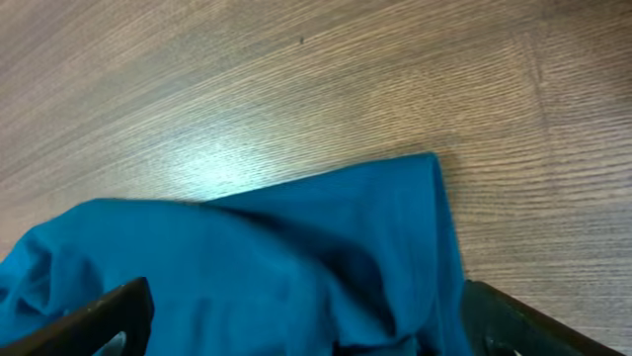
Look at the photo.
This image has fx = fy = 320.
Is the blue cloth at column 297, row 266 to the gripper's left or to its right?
Left.
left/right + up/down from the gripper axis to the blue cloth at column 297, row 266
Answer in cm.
Left 1.1 cm, down 8.0 cm.
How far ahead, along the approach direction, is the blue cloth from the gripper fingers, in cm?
10.7 cm.
